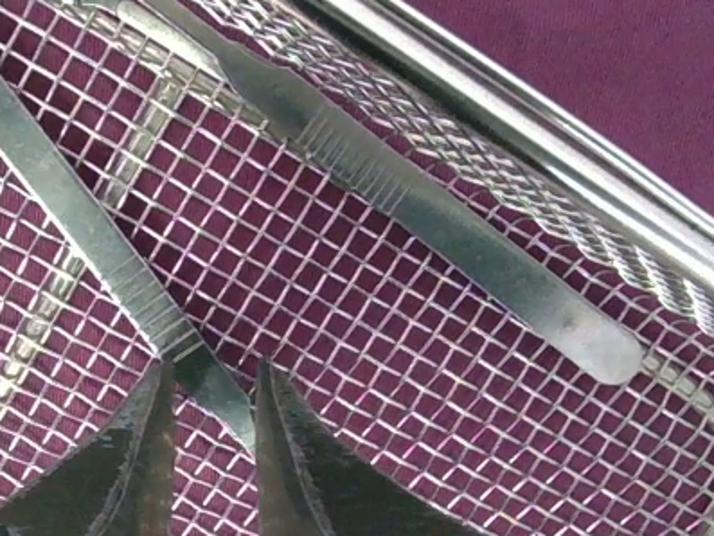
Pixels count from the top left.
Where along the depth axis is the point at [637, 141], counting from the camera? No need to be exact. 6 inches.
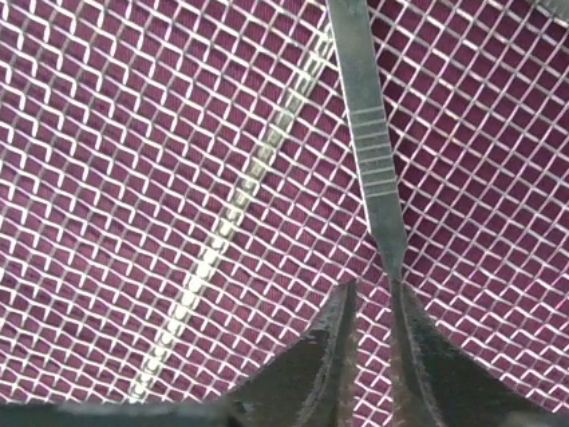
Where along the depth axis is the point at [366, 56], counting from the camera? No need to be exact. 5 inches.
